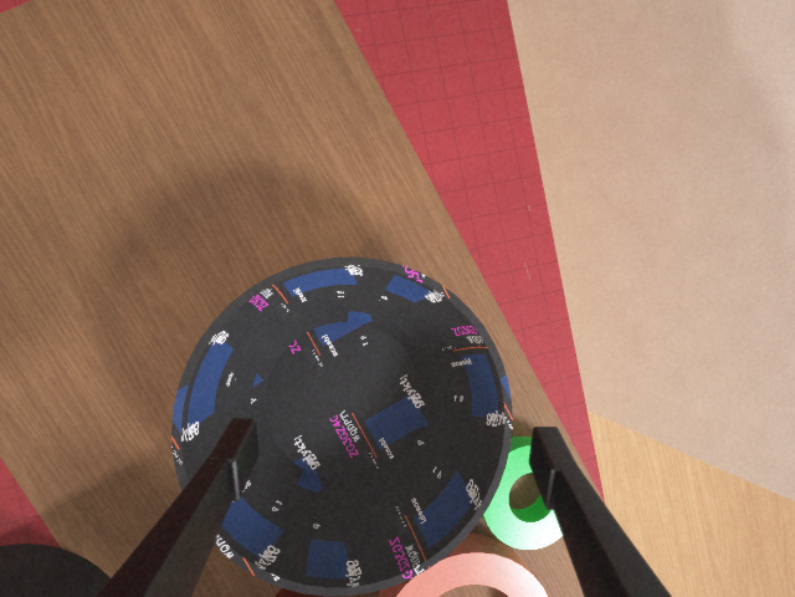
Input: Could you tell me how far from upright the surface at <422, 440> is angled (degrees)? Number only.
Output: 39
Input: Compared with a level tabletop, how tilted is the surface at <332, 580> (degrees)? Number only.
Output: 81
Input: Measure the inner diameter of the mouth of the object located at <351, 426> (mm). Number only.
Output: 161
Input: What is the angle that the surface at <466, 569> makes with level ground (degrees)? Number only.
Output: 0
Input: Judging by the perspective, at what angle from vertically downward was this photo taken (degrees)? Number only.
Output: 9
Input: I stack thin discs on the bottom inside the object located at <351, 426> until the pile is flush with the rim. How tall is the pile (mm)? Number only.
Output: 60
